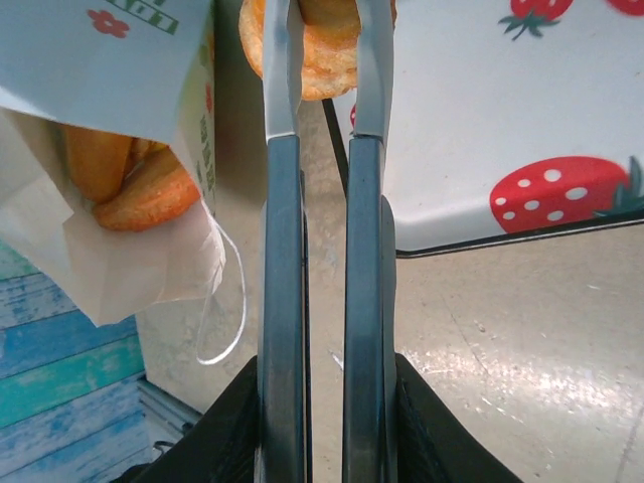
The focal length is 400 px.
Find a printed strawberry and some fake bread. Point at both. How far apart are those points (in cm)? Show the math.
Printed strawberry: pixel (561, 190), depth ~ 20.9 cm
Fake bread: pixel (159, 191), depth ~ 34.9 cm
Gap across the image ~ 27.3 cm
Depth gap = 34.9 - 20.9 = 14.0 cm
Distance = sqrt(gap across the image**2 + depth gap**2) = sqrt(27.3**2 + 14.0**2) = 30.7 cm
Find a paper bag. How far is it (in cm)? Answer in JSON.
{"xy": [117, 65], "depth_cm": 25.0}
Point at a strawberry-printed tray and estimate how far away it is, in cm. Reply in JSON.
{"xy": [517, 128], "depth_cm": 22.0}
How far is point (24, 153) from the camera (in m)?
0.271
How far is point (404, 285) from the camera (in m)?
0.297
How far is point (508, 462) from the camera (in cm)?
26.2
